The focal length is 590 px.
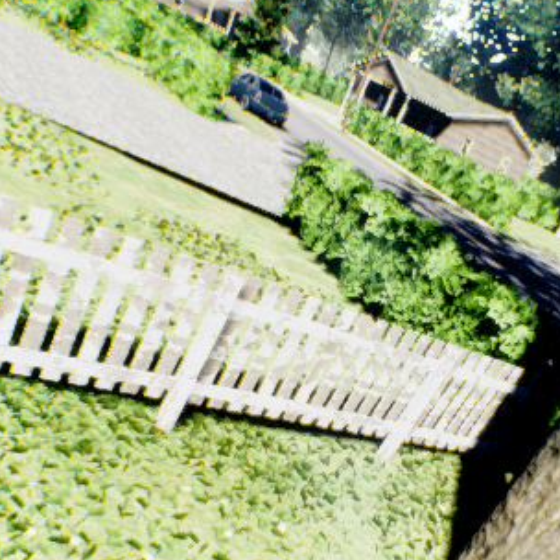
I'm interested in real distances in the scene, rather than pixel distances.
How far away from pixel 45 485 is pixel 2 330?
109cm

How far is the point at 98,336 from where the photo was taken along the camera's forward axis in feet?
14.8

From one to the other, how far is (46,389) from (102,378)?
388mm

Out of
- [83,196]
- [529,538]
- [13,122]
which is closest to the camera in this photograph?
[529,538]

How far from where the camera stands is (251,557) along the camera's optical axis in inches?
163

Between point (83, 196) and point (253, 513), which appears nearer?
point (253, 513)

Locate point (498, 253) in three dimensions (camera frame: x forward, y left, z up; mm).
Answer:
(23485, -9024, 1061)

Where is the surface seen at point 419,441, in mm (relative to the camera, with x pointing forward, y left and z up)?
(6244, -1560, -1802)

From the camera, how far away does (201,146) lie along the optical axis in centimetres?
1695

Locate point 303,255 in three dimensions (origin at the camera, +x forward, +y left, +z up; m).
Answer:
(12.22, -0.54, 0.45)

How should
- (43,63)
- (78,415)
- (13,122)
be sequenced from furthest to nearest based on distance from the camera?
(43,63) → (13,122) → (78,415)

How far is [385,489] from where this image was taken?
559 cm

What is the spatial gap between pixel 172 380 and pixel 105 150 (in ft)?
27.0

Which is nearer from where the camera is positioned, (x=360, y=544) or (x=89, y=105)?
(x=360, y=544)

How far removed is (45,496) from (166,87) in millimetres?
22837

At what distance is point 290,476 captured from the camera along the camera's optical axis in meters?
5.19

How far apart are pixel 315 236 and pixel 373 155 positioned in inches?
1039

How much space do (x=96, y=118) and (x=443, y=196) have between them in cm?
2411

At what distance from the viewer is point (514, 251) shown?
25.8 m

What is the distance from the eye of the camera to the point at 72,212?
8.41 m

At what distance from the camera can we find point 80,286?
169 inches

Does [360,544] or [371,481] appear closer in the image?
[360,544]

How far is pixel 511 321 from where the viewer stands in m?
7.08
